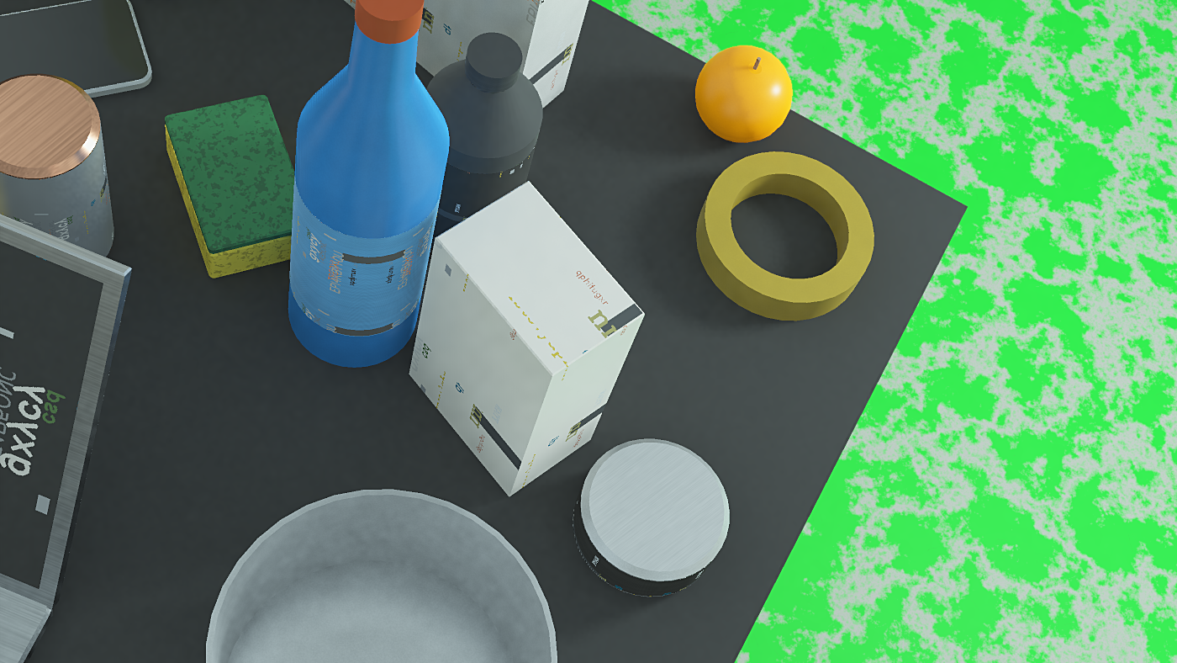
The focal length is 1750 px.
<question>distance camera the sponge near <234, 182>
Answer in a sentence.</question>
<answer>The sponge near <234, 182> appears at a camera distance of 1.024 m.</answer>
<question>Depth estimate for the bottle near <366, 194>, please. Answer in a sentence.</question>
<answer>The range from the camera to the bottle near <366, 194> is 0.857 m.</answer>
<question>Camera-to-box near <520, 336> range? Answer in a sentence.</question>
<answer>Along the camera's viewing axis, the box near <520, 336> is 0.869 m out.</answer>
